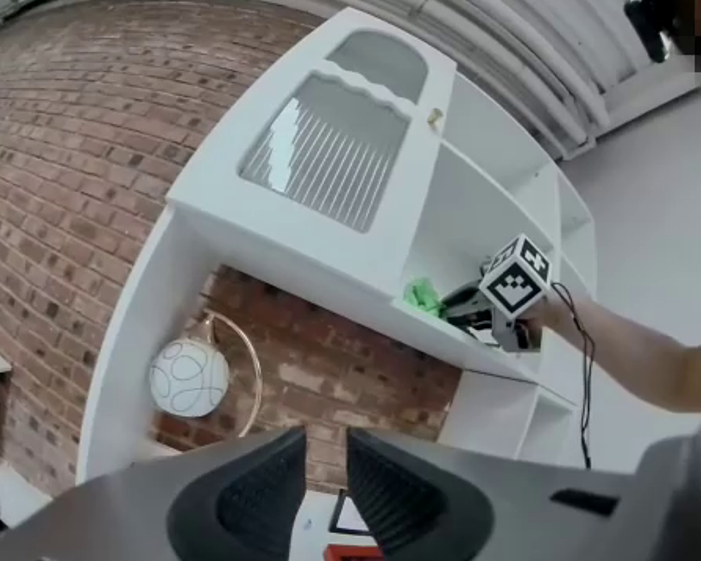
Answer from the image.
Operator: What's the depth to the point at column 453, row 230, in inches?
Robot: About 24.5 inches
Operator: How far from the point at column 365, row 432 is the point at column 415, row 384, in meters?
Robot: About 0.631 meters
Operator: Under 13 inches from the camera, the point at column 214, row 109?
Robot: No
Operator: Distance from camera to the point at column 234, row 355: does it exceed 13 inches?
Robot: Yes
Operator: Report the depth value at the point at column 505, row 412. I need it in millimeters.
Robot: About 440 millimeters
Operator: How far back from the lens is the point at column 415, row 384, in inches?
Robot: About 25.5 inches
